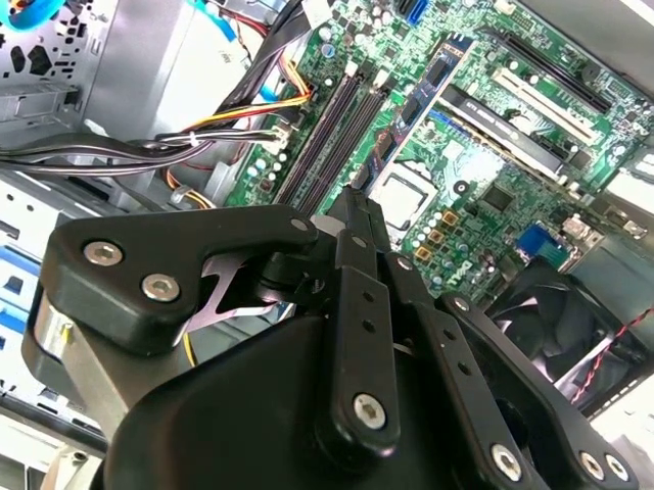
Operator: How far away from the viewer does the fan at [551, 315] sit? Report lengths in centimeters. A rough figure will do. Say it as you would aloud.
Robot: Twenty-four centimetres.
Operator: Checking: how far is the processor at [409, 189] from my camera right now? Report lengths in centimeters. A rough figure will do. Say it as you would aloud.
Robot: Thirty-two centimetres.
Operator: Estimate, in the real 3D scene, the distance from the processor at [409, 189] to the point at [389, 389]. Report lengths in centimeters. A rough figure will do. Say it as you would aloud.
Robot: Twenty-six centimetres.
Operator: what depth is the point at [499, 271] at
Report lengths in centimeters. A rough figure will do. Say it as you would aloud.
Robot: Thirty-five centimetres.
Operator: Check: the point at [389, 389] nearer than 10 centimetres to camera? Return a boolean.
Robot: True
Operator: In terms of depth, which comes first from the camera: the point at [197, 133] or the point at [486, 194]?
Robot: The point at [197, 133].
